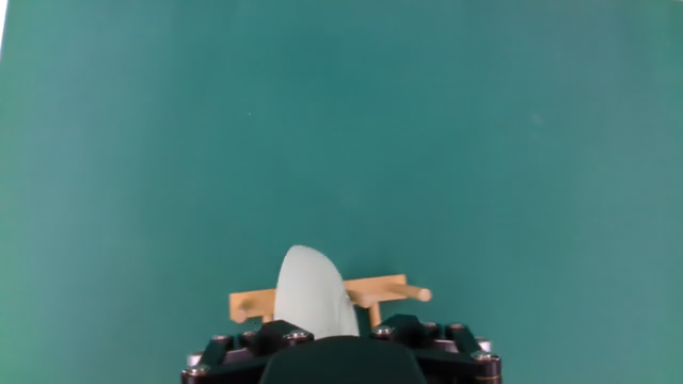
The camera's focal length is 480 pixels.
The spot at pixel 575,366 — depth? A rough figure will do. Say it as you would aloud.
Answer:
forty-seven centimetres
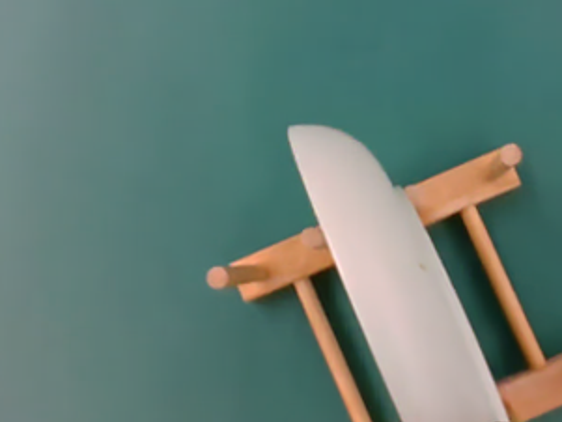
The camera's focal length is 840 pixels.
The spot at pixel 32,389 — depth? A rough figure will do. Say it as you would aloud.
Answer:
forty-seven centimetres
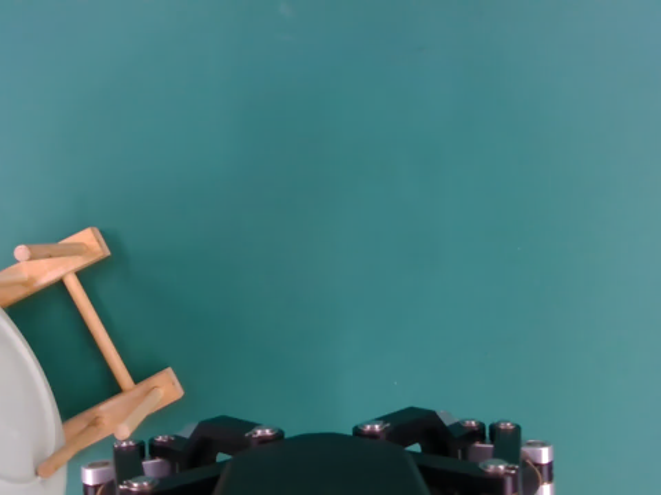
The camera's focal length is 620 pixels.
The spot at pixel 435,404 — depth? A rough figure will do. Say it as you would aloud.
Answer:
forty-six centimetres
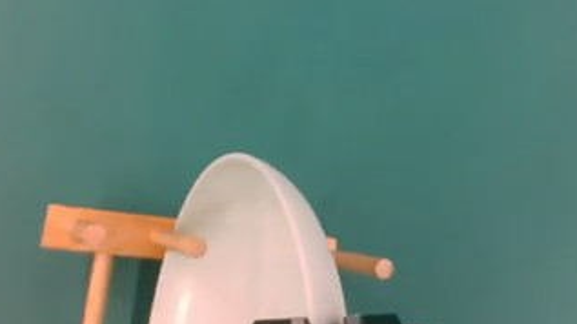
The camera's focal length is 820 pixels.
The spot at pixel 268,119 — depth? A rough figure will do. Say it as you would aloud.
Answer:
forty-nine centimetres
